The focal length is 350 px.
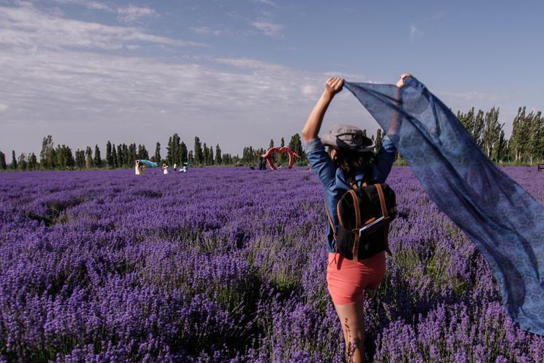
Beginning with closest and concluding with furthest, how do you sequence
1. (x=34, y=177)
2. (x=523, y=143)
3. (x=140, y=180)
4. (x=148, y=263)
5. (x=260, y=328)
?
(x=260, y=328) → (x=148, y=263) → (x=140, y=180) → (x=34, y=177) → (x=523, y=143)

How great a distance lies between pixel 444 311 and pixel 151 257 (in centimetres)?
238

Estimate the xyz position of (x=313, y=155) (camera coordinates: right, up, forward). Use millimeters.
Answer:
(227, 140, 1927)

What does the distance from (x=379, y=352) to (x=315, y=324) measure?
42 cm

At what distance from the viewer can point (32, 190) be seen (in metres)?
11.3

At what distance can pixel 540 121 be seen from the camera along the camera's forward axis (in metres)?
42.1

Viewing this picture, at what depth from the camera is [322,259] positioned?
3103 mm

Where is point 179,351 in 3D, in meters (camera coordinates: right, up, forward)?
(-0.53, -0.98, 1.99)

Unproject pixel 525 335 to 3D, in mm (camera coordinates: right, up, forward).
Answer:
(1451, -881, 1953)

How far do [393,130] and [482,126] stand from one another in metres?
57.1

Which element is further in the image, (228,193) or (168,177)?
(168,177)

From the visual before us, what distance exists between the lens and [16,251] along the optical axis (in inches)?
129

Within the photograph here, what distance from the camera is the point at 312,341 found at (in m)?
2.06

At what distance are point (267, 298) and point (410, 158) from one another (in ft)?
5.03

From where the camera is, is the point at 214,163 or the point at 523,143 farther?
the point at 214,163

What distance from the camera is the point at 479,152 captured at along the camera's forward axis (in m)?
2.11

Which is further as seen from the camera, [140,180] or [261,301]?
[140,180]

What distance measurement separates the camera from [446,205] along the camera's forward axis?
2063mm

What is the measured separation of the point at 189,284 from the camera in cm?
276

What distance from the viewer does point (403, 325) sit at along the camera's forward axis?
7.17 ft

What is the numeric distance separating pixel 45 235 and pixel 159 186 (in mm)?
8104

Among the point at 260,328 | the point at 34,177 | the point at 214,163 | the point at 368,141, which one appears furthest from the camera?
the point at 214,163

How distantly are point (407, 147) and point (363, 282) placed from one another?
32.4 inches
